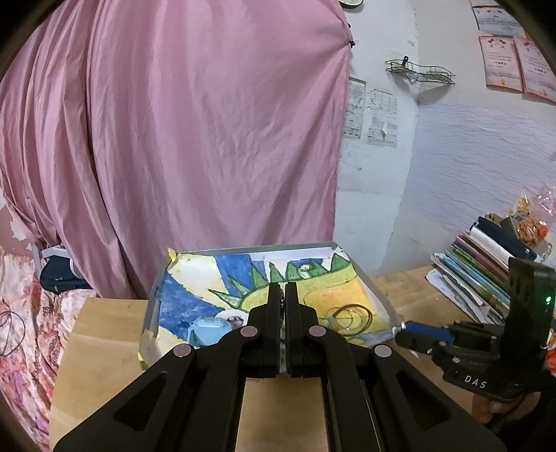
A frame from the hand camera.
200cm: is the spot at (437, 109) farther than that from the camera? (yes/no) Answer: No.
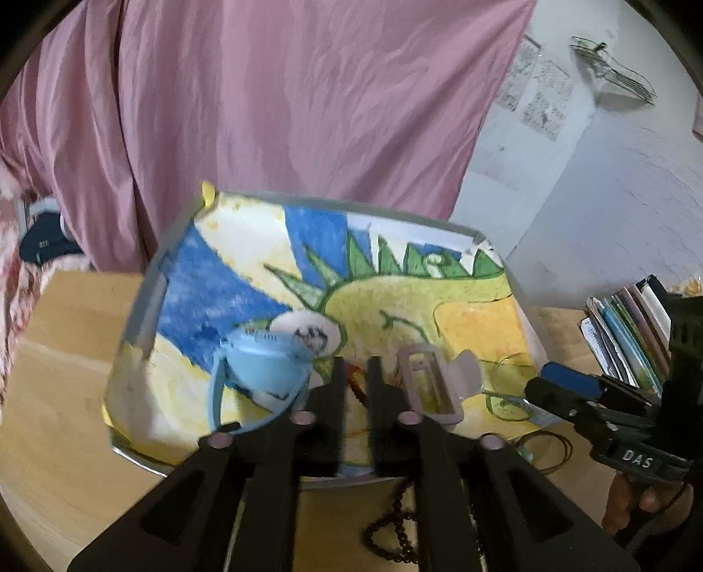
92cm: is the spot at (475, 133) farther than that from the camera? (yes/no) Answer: No.
